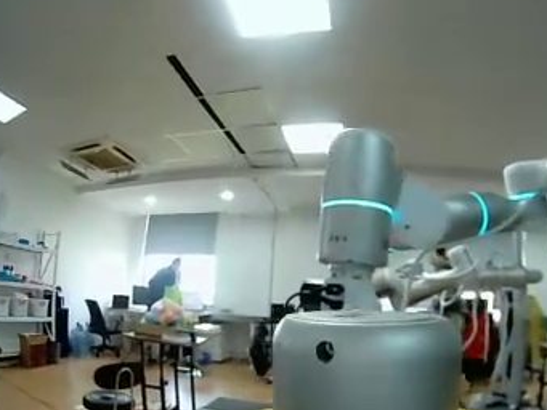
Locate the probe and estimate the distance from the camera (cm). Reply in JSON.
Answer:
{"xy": [363, 402], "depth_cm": 6.1}

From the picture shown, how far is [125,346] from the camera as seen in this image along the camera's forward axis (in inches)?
177.49

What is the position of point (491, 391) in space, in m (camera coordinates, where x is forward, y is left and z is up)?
(1.703, -1.445, -1.267)

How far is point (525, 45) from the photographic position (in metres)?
1.63

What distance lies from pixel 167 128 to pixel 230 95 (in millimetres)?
930

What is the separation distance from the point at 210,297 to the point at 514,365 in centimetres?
427.0

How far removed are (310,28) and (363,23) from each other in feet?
1.07

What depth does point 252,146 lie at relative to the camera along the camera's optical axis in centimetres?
376.0

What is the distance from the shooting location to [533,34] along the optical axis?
1506 mm

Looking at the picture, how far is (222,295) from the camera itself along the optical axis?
500.8 centimetres

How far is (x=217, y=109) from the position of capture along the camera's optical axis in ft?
10.02

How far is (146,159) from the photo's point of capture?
13.643ft

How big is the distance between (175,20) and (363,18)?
1.19 metres

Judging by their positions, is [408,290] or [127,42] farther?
[127,42]

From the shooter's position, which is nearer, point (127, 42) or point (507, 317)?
point (507, 317)

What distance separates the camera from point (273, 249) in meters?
5.09

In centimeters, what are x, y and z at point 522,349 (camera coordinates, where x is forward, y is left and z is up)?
(159.0, -155.9, -90.3)

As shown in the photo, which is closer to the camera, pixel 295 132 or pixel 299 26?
pixel 299 26
